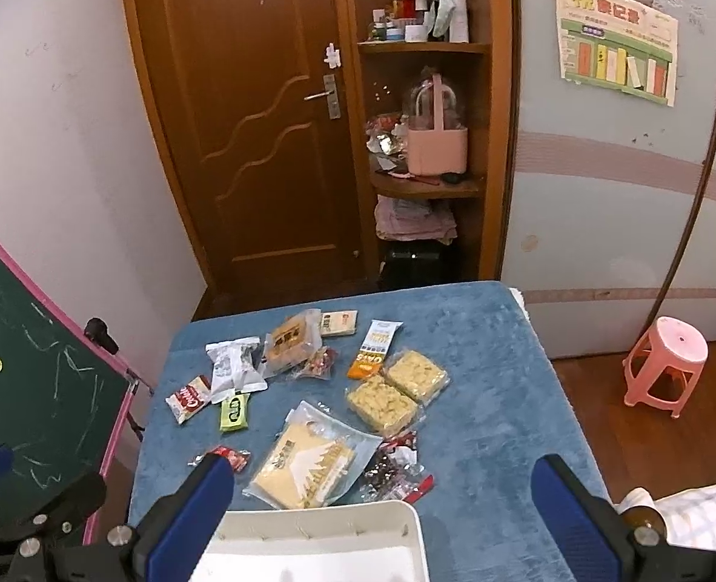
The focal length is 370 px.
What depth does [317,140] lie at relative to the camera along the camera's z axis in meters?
1.46

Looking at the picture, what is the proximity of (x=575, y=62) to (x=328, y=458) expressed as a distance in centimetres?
100.0

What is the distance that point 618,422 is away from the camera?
3.514 ft

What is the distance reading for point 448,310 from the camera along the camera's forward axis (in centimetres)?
64.7

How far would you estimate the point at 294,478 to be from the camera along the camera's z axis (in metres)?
0.40

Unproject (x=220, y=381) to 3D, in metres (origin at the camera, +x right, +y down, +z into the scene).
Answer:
(-0.216, 0.134, 0.539)

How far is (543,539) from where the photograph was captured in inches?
12.58

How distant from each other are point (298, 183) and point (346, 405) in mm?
1277

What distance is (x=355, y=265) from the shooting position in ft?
6.08

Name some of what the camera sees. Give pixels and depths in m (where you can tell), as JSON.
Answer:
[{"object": "orange oat bar", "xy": [375, 348], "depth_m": 0.574}, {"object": "red-white cookie pack", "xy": [189, 398], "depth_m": 0.543}, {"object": "green packet", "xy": [234, 410], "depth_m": 0.514}, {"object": "empty white tray", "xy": [418, 564]}, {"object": "blue-covered table", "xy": [503, 394], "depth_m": 0.495}, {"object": "large yellow cracker pack", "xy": [309, 461], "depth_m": 0.412}]

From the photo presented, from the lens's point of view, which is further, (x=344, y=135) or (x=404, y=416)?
(x=344, y=135)

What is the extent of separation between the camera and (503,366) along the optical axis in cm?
53.5

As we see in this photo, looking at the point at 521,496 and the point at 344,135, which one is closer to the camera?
the point at 521,496

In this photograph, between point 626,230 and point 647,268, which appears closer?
point 626,230

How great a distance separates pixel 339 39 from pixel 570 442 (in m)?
1.46

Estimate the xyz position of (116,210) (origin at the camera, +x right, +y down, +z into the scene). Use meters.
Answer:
(-0.899, -0.337, 1.150)

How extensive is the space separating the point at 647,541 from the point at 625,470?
133.2 cm

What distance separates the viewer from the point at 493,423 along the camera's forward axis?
45.9cm
